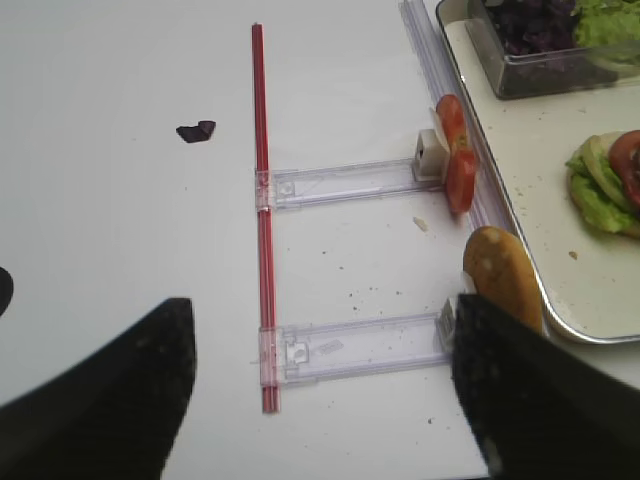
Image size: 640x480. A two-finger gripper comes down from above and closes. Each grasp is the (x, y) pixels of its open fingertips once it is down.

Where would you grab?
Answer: [[407, 167], [479, 155]]

